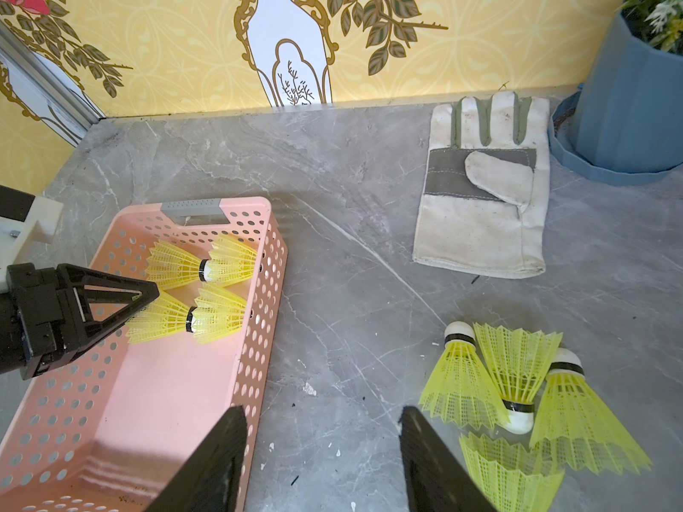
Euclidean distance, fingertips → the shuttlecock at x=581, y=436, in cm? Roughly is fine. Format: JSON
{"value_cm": 21}
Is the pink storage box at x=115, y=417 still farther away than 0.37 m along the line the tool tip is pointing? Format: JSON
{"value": false}
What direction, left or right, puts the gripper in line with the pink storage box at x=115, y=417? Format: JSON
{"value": "left"}
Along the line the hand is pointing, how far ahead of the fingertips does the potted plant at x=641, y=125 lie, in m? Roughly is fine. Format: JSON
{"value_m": 0.23}
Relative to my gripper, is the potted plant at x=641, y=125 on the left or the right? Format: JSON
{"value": "right"}
